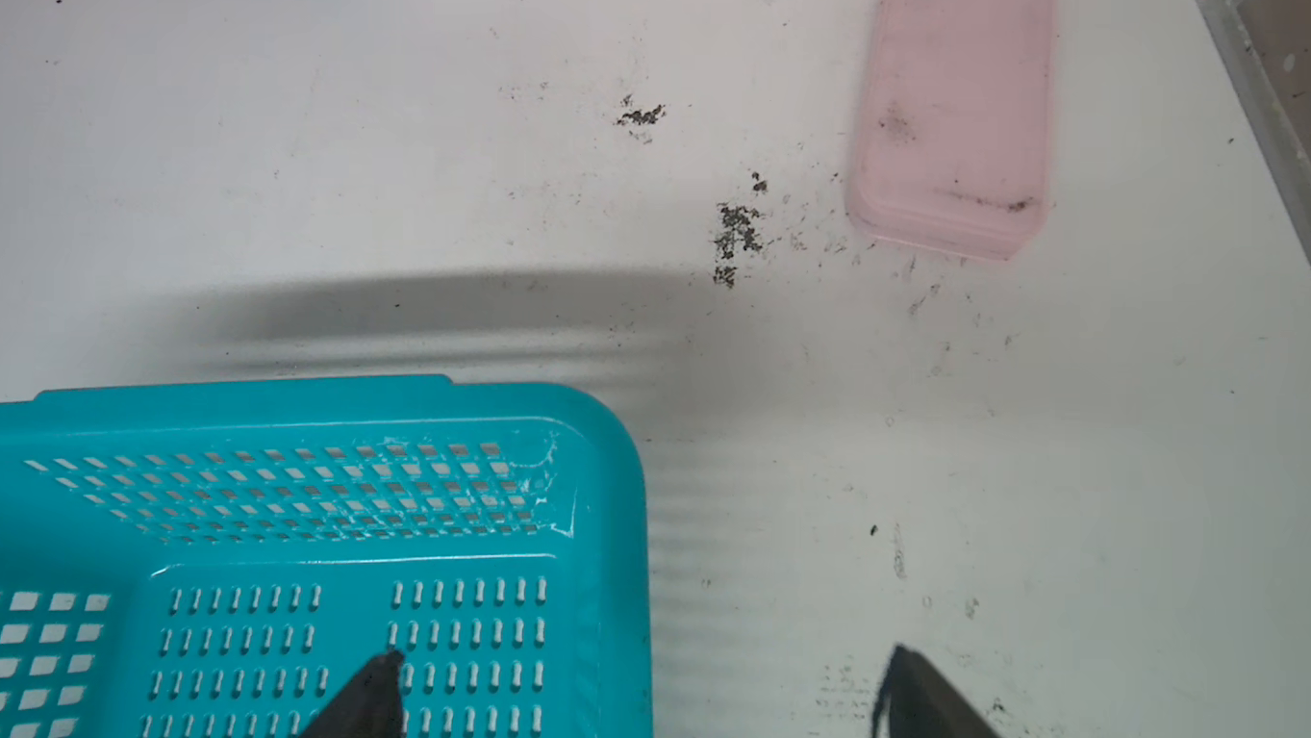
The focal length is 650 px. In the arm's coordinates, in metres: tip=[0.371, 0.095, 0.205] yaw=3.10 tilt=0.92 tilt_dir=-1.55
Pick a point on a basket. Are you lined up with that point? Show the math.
Basket: pixel (227, 407)
Going straight down, the gripper lands at: (679, 660)
Gap right in the image ≈ -0.141 m
Gap up in the image ≈ 0.072 m
Image right, in the arm's axes = (cos(yaw), sin(yaw)) = (cos(3.10), sin(3.10)) = (-0.999, 0.042)
Image up, in the arm's axes = (-sin(yaw), cos(yaw)) = (-0.042, -0.999)
Move = gap right × image right + gap up × image up = -0.141 × (-0.999, 0.042) + 0.072 × (-0.042, -0.999) = (0.138, -0.078) m
Target = tip + move = (0.371, 0.095) + (0.138, -0.078) = (0.509, 0.017) m
Distance to move = √(0.138² + (-0.078)²) = 0.159 m
Lined up (within 0.02 m)? 0.159 ≥ 0.02, so no
